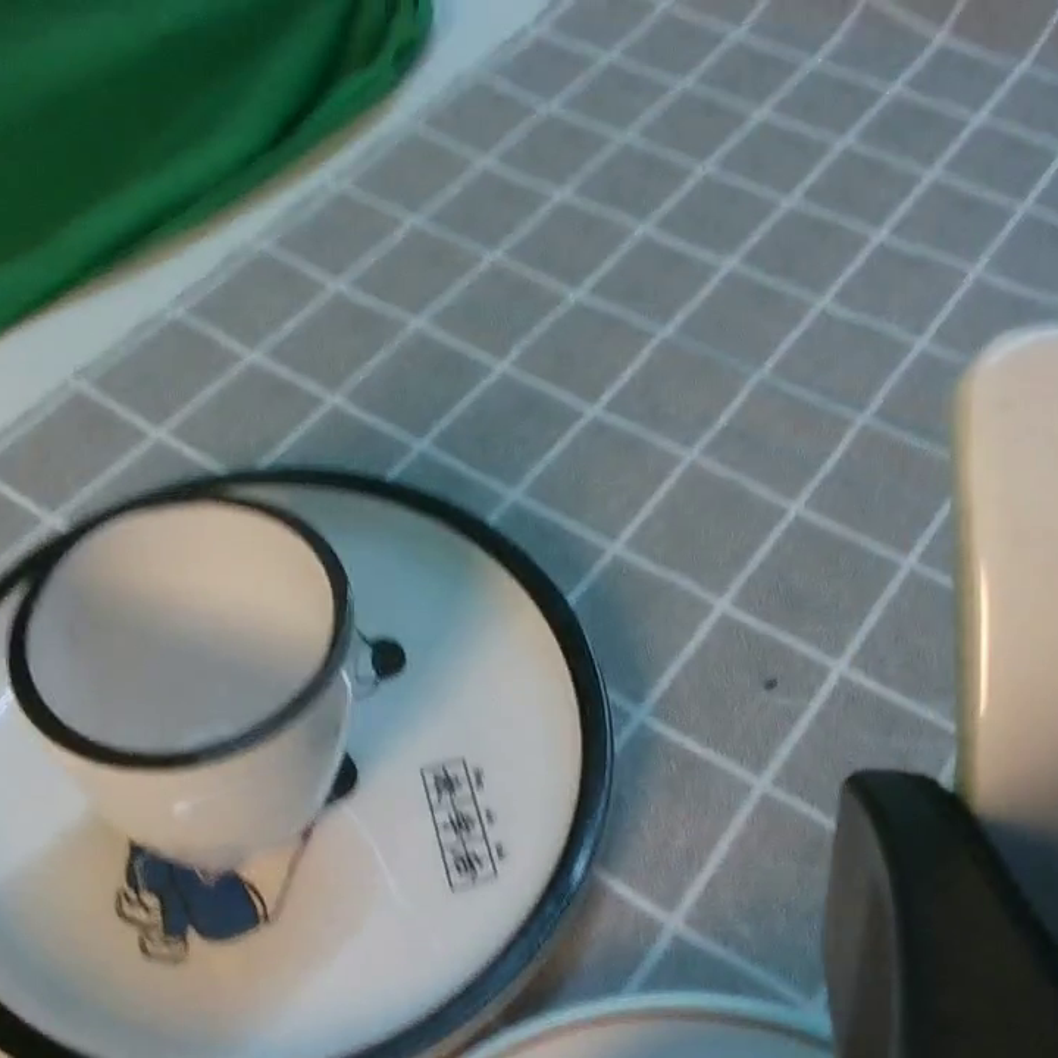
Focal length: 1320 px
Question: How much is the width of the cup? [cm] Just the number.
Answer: 7

